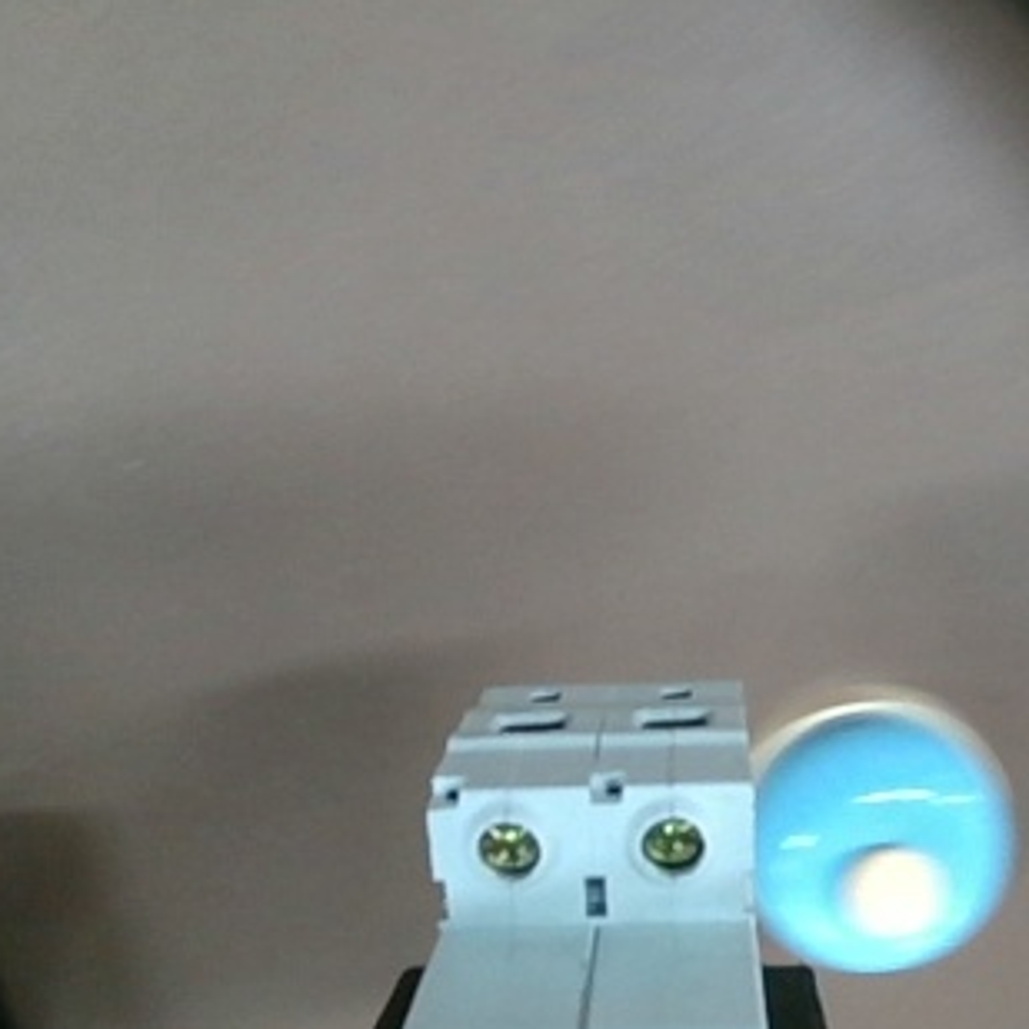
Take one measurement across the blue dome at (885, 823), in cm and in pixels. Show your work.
Physical size ≈ 6.1 cm
Edges: (882, 690), (890, 970)
Size in the image = √((890 − 882)² + (970 − 690)²) = 280 px
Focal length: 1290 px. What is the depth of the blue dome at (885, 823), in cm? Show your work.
Depth = focal length × physical size / size in the image = 1290 × 6.1 / 280 = 28.1 cm
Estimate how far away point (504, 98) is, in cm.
26.7
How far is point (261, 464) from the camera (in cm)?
28.1
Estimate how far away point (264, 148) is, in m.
0.267
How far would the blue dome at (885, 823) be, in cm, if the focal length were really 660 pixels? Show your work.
Depth = focal length × physical size / size in the image = 660 × 6.1 / 280 = 14.4 cm
